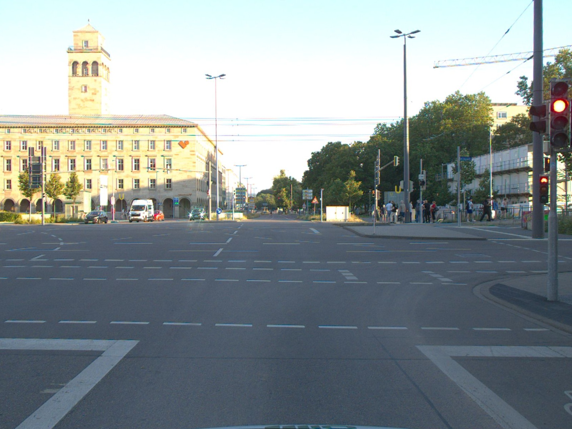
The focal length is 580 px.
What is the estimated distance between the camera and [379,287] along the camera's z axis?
11455 millimetres

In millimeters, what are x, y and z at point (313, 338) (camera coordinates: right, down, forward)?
(335, 1440, 7044)

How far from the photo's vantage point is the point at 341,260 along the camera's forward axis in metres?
16.5

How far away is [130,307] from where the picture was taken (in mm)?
8832

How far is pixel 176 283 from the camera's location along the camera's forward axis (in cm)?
1160

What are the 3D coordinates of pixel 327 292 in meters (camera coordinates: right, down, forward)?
(0.78, 1.39, 10.82)

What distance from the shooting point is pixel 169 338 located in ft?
22.8

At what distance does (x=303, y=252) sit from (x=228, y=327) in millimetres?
11344

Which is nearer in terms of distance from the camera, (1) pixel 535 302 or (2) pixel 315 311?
(2) pixel 315 311

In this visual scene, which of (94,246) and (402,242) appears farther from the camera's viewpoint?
(402,242)

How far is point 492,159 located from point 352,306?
74623 millimetres

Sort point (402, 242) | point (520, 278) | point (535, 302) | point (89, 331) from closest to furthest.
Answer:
point (89, 331) < point (535, 302) < point (520, 278) < point (402, 242)

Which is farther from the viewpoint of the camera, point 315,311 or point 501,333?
point 315,311

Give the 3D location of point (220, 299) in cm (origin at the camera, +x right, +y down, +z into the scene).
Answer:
(-111, 136, 975)

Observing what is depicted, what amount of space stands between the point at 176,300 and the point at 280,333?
2817 millimetres

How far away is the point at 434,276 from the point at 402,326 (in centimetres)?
565

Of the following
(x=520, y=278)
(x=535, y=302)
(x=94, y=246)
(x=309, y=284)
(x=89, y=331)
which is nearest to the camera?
(x=89, y=331)

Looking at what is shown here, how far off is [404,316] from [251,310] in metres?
2.29

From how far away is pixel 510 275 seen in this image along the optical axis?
45.1 ft

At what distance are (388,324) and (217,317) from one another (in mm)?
2415

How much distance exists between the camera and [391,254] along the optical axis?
18.4 meters

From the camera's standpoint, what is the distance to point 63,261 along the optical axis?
1577 cm

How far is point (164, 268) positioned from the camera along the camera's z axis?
14371 millimetres
